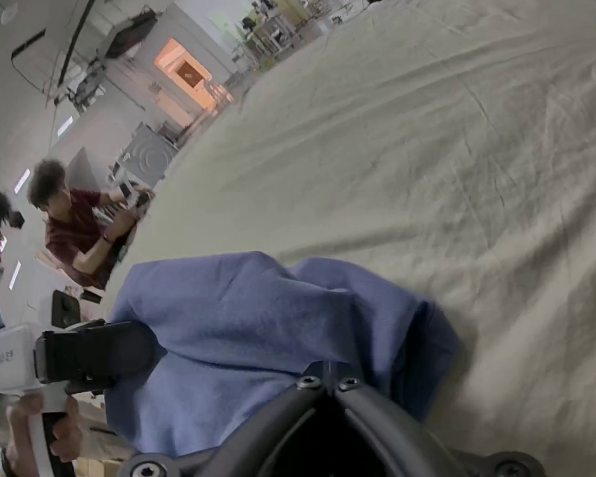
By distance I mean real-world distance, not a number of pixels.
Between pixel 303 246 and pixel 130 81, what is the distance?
847.9 centimetres

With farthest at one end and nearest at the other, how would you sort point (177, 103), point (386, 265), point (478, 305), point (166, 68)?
point (177, 103)
point (166, 68)
point (386, 265)
point (478, 305)

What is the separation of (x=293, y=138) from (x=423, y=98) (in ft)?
0.611

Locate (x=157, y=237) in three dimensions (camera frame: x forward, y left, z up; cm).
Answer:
(61.2, 35.4, 0.7)

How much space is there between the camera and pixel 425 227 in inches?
6.21

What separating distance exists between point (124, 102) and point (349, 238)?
8.622m

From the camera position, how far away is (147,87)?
5.994 m

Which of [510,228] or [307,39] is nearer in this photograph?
[510,228]

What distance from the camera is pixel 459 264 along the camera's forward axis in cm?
13.1

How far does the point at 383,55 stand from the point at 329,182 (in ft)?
0.916

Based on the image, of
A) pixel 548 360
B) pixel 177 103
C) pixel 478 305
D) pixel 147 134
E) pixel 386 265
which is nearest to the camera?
pixel 548 360

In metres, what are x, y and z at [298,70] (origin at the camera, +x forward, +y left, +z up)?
(0.606, 0.009, 0.441)

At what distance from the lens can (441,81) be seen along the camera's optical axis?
22.0 centimetres

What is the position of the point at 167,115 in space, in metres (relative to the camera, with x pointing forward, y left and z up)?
(6.523, 3.781, 3.485)

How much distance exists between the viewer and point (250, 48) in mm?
5202

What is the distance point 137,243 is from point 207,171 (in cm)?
44.9

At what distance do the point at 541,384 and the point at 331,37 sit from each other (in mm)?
893

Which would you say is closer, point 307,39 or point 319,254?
point 319,254

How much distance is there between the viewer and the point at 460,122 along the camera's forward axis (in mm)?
179

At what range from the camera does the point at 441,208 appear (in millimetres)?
156

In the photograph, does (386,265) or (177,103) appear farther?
(177,103)

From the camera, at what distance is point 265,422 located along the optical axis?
0.065 metres

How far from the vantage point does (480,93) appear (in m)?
0.178
